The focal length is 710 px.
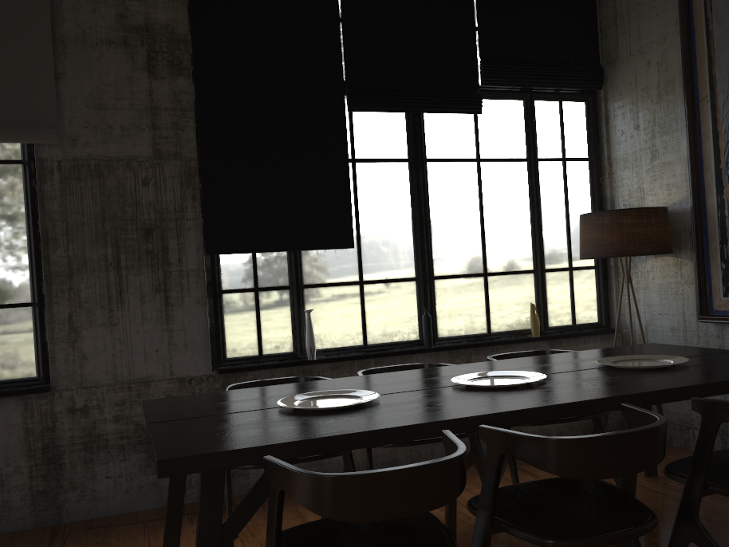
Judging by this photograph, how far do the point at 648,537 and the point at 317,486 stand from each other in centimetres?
270

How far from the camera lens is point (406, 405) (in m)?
3.41

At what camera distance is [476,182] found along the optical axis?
6.38m

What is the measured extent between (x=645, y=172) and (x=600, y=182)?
0.55 meters

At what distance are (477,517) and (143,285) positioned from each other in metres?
3.33

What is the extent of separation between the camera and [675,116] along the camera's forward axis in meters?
5.93

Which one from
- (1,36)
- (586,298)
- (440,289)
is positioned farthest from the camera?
(586,298)

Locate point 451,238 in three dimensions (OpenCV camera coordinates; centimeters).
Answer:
(78, -31, 628)

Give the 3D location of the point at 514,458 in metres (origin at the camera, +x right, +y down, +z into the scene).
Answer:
(1.02, 1.25, 4.77)

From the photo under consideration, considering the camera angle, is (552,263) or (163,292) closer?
(163,292)

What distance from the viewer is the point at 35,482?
16.5 ft

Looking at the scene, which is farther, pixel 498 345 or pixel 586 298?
pixel 586 298

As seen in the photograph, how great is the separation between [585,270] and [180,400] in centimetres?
423

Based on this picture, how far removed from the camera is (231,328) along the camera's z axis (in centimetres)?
563

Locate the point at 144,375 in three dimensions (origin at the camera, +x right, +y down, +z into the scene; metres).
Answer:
(-1.65, 0.77, 5.31)

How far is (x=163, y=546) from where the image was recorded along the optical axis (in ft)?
13.5

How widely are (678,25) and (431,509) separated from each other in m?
5.07

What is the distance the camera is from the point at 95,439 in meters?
5.18

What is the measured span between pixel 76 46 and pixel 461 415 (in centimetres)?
402

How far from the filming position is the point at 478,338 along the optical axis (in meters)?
6.32

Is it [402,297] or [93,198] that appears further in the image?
[402,297]

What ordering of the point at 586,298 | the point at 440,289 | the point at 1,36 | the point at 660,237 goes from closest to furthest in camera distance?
the point at 1,36, the point at 660,237, the point at 440,289, the point at 586,298

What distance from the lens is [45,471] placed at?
5.07 meters
